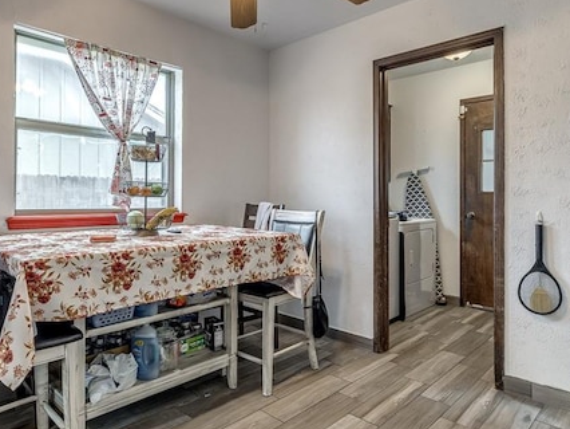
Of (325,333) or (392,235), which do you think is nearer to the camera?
(325,333)

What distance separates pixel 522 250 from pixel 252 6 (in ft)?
6.63

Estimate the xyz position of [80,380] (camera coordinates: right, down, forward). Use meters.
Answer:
(-0.85, 0.68, 1.71)

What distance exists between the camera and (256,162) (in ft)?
12.3

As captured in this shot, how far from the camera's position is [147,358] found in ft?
6.95

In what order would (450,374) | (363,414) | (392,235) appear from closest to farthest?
(363,414) < (450,374) < (392,235)

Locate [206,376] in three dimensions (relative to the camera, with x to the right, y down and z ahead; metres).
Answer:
(-0.51, 1.04, 2.67)

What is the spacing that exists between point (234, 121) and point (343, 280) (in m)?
1.64

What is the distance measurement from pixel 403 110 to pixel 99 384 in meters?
4.01

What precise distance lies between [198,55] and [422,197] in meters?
2.74

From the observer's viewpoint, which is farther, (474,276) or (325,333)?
(474,276)

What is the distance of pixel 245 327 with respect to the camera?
3.54 meters

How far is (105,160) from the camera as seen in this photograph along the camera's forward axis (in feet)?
9.65

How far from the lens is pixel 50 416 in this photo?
1858 millimetres

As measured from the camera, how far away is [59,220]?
2.58m

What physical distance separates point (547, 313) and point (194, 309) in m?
1.96

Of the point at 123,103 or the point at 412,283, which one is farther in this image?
the point at 412,283

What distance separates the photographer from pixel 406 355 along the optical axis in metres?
3.02

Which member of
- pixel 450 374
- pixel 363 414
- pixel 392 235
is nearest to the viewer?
pixel 363 414

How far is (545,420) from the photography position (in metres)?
2.18

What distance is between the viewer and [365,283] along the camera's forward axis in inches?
126

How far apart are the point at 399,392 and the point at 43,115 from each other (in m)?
2.80

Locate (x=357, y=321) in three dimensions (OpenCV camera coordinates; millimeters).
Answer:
(571, 834, 3252)
